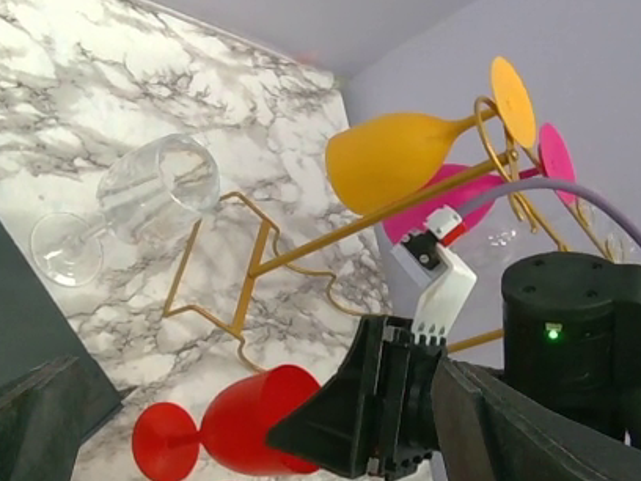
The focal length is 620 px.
**So how far away from us is the spot at pixel column 542, row 392 in this picture, in m?**
It's roughly 0.305 m from the lens.

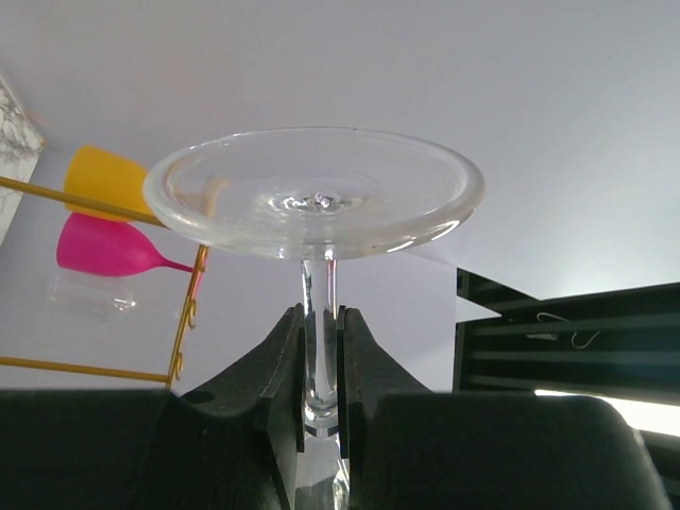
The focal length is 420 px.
**So how far away from us is the spot at pixel column 265, row 268 in this picture, in m?**
It's roughly 0.902 m from the lens.

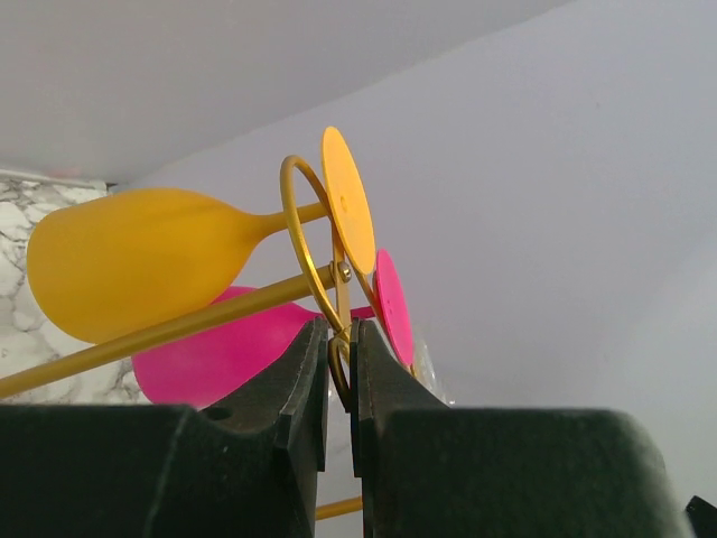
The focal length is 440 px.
**So how far away from us is the spot at pixel column 464, row 437 in this picture, in m?**
It's roughly 0.032 m from the lens.

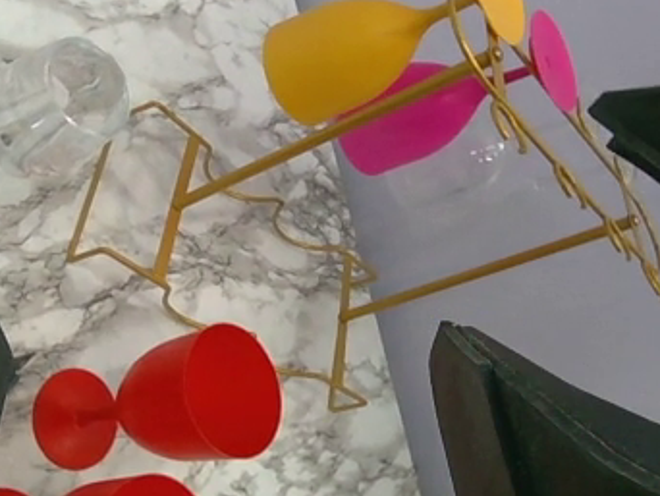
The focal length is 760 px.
**So how far away from us is the spot at pixel column 14, row 479 in this picture, in m?**
It's roughly 0.500 m from the lens.

